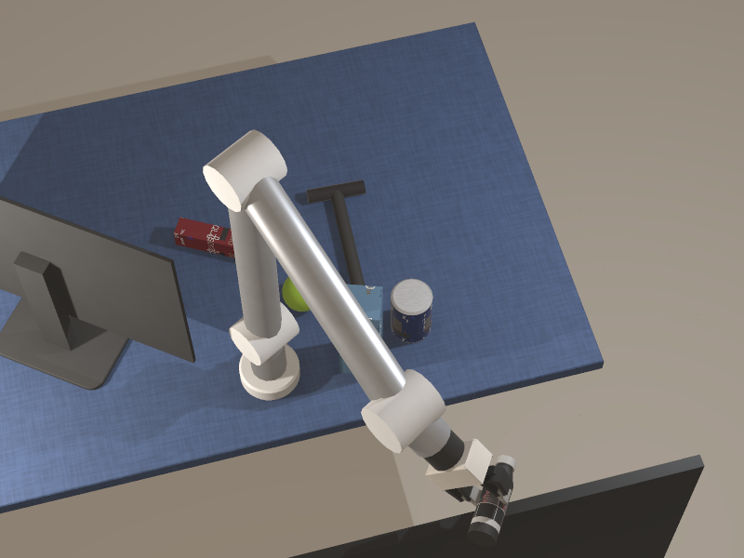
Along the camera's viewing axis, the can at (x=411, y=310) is 9 ft out.
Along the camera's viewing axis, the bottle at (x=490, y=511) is 7 ft out.
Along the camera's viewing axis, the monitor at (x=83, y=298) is 9 ft out.
